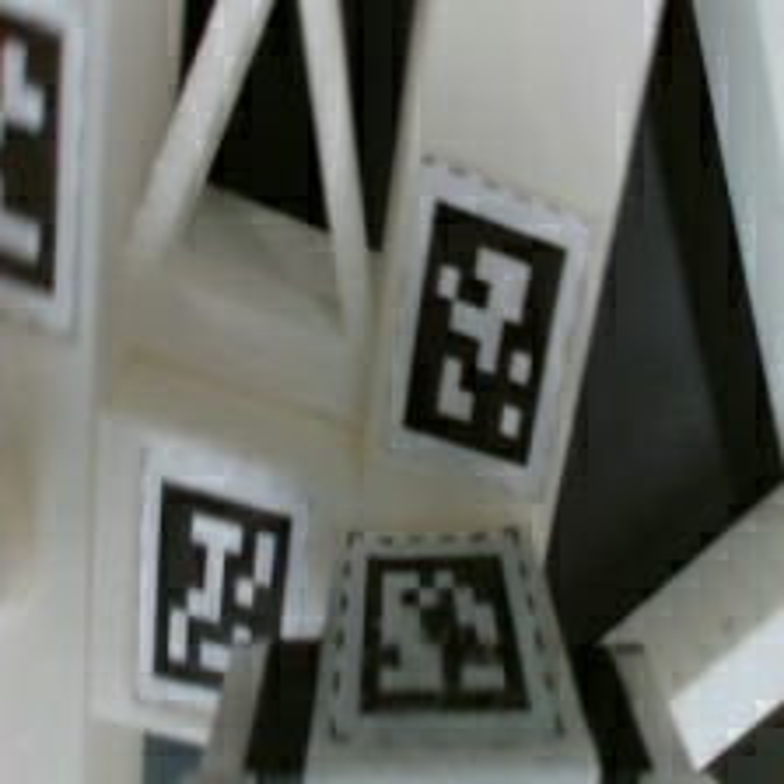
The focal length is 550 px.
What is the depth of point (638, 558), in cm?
20.4
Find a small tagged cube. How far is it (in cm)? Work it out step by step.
Pixel: (495, 274)
Endpoints: (405, 312), (563, 342)
Size in pixels = √((563 - 405)² + (342 - 312)²) = 161 px
True size ≈ 2.4 cm
Depth = focal length · true size / size in pixels = 550 · 2.4 / 161 = 8.2 cm
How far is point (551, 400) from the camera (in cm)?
8.3
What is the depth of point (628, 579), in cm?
20.5
